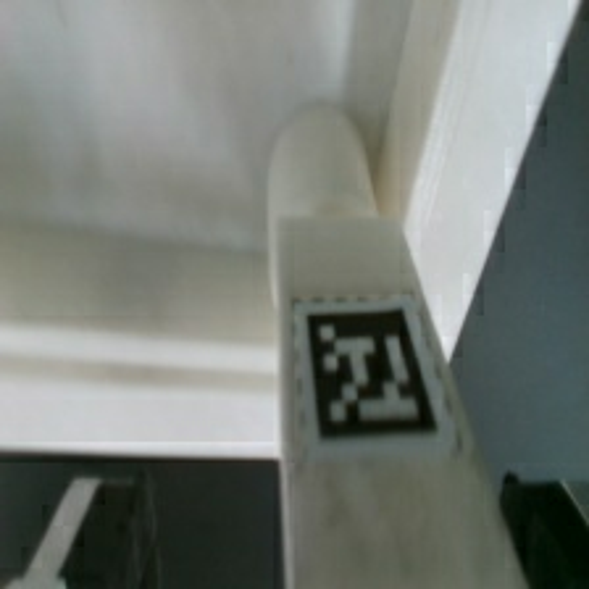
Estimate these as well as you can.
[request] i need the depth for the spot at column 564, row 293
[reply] approximately 6.8in
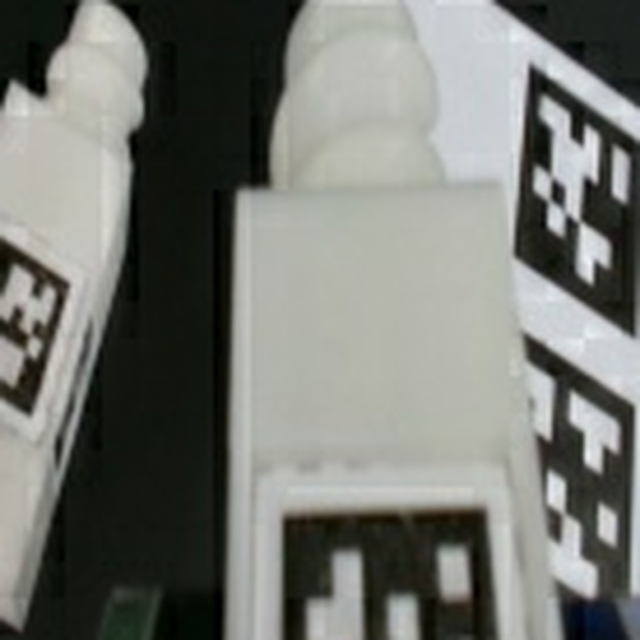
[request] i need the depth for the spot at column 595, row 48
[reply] approximately 11.0in
